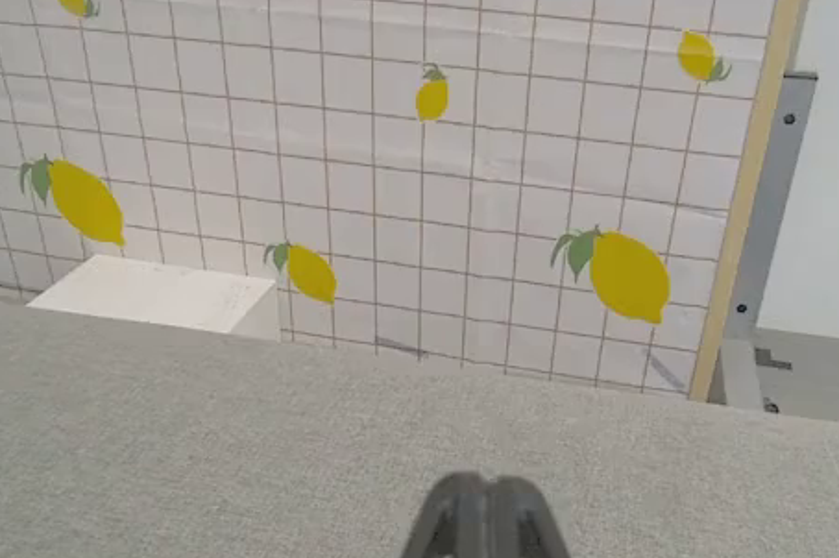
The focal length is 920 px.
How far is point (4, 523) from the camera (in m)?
0.32
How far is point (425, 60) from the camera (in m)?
0.84
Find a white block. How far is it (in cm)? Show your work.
Location: (145, 292)
Edges: (62, 280), (276, 309)
Size in pixels = √((276 - 62)² + (309 - 280)²) = 216 px
Actual size ≈ 24.1 cm
Distance = focal length · actual size / size in pixels = 920 · 24.1 / 216 = 102.6 cm
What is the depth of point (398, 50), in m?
0.85
